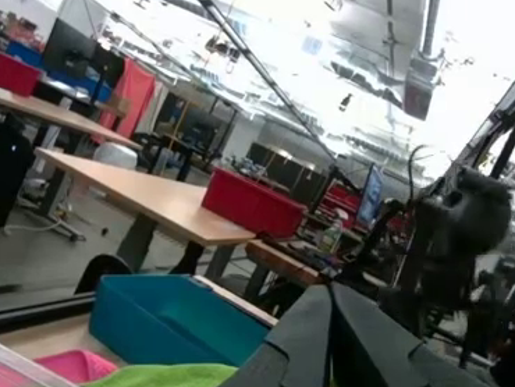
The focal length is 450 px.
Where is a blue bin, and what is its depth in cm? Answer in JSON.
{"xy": [167, 333], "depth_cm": 52.0}
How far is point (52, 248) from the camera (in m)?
3.17
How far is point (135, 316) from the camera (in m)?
0.54
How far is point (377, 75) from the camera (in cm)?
522.6
